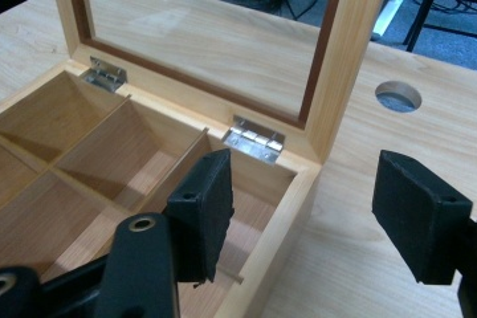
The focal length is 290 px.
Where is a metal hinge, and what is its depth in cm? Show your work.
Pixel: (249, 137)
Opposite edges: (230, 129), (280, 151)
Apparent size = √((280 − 230)² + (151 − 129)²) = 55 px
Actual size ≈ 3.7 cm
Depth = focal length × actual size / apparent size = 290 × 3.7 / 55 = 19.5 cm
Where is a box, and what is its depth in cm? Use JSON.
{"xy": [102, 137], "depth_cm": 20.3}
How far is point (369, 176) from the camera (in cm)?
25.7
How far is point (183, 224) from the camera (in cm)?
7.1
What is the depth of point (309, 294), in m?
0.20
